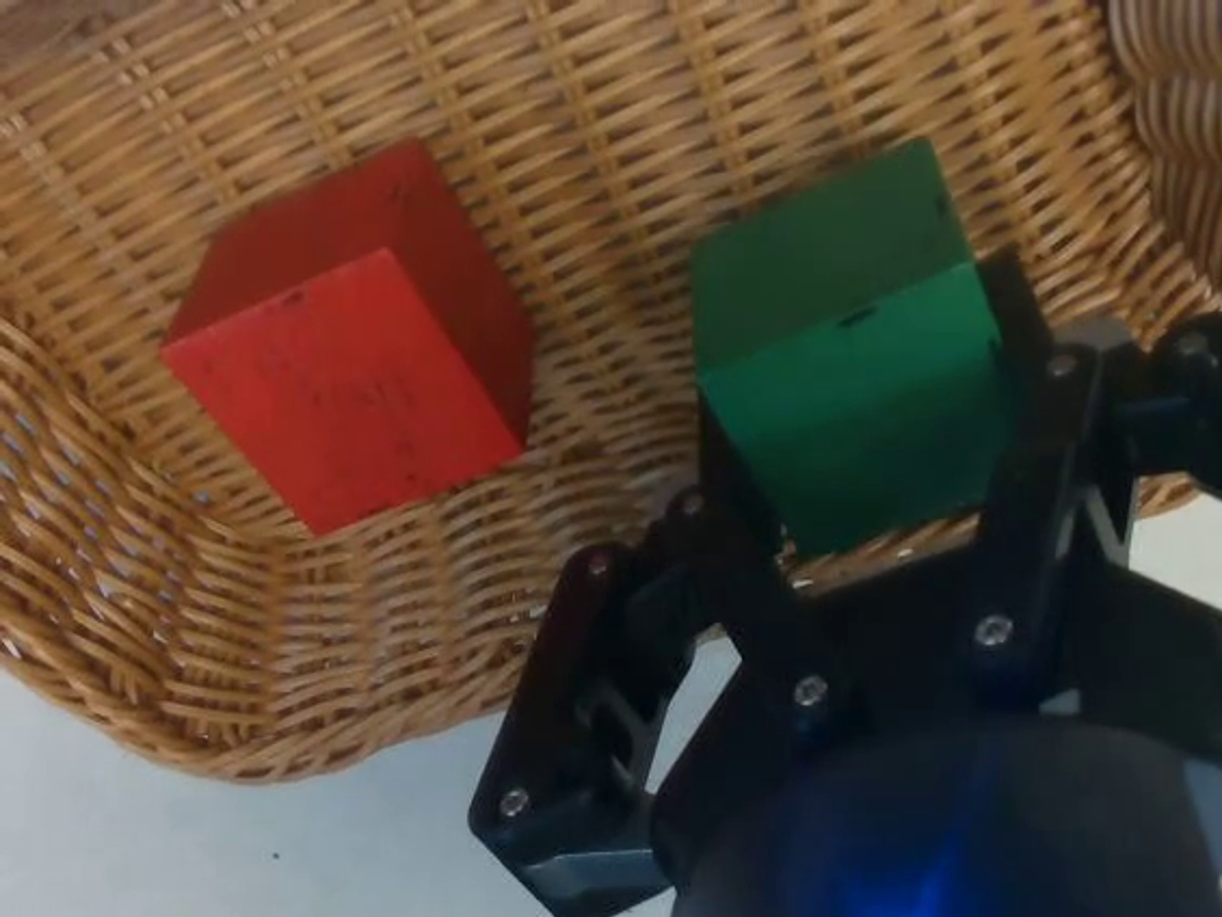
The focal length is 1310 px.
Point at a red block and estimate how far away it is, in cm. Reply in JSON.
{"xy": [353, 336], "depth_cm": 23.8}
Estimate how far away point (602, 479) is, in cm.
31.8
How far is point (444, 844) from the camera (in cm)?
44.6
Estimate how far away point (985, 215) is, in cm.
28.6
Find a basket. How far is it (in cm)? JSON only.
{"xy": [1175, 152], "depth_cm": 26.7}
